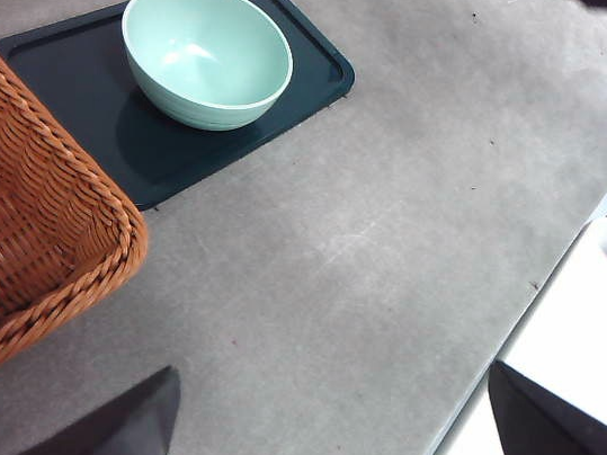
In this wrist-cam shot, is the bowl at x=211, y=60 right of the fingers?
No.
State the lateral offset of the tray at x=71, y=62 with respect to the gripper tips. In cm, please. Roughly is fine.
Left: 20 cm.
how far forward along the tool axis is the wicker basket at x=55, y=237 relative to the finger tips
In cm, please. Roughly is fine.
19 cm.
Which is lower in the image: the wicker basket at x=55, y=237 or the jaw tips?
The jaw tips.
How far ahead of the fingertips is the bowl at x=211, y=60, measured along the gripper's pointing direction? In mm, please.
354 mm.
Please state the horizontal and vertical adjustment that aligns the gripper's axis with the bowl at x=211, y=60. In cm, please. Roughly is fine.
Left: 11 cm, up: 7 cm.
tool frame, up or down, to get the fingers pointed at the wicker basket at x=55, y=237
Down.
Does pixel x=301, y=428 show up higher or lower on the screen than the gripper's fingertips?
Lower.
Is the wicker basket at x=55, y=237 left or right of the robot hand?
Left.
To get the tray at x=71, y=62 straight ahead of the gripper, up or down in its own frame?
Up.
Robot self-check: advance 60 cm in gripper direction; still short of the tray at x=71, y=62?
No.
